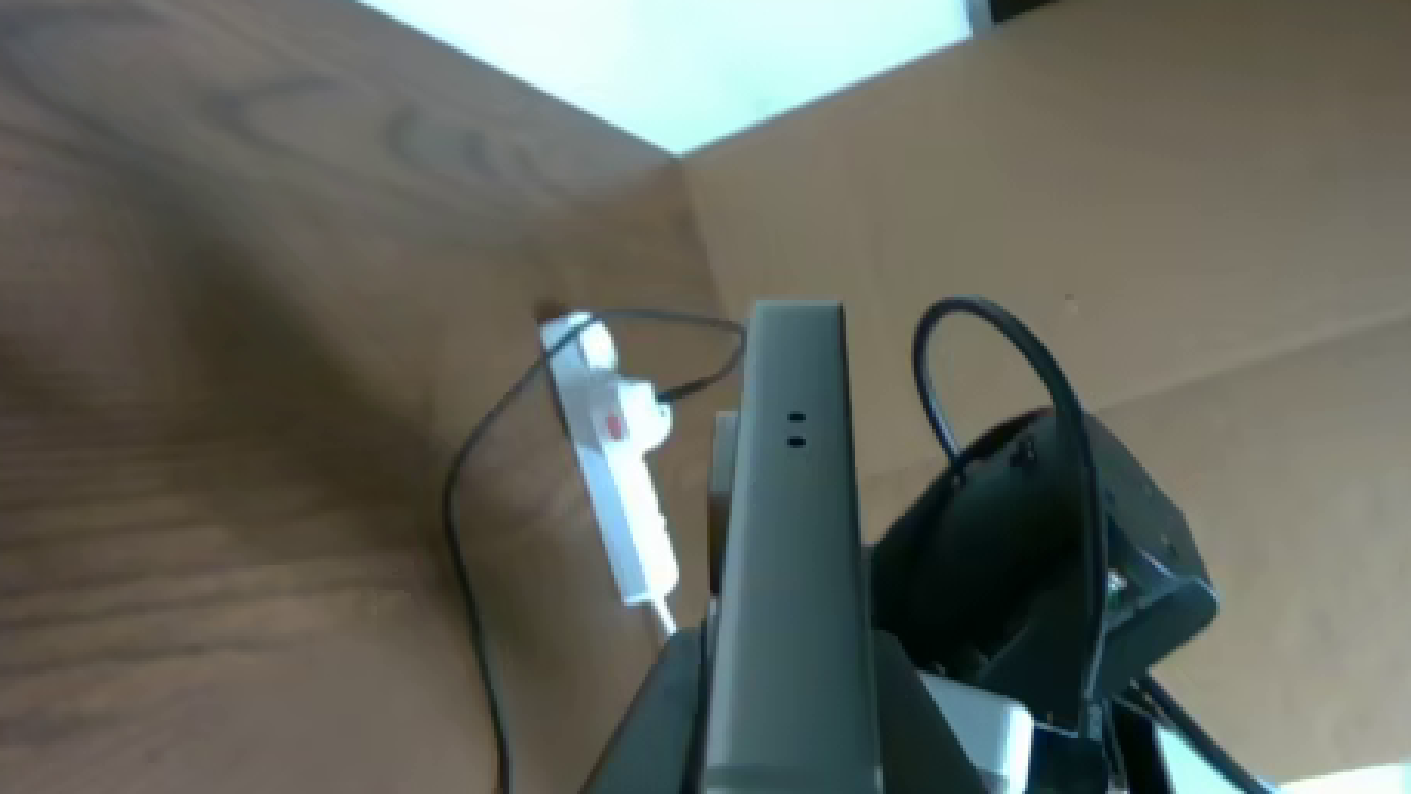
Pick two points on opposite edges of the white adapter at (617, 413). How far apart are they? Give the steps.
Actual size ≈ 20.3 cm
Edge pixels: (587, 316), (671, 587)
Apparent size = √((671 − 587)² + (587 − 316)²) = 284 px
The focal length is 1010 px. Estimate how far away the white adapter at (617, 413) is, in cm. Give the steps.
Depth = focal length × actual size / apparent size = 1010 × 20.3 / 284 = 72.2 cm
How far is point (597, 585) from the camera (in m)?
0.670
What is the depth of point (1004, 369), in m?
1.029
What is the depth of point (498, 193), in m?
0.711
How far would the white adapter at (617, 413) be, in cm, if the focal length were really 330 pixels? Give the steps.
Depth = focal length × actual size / apparent size = 330 × 20.3 / 284 = 23.6 cm
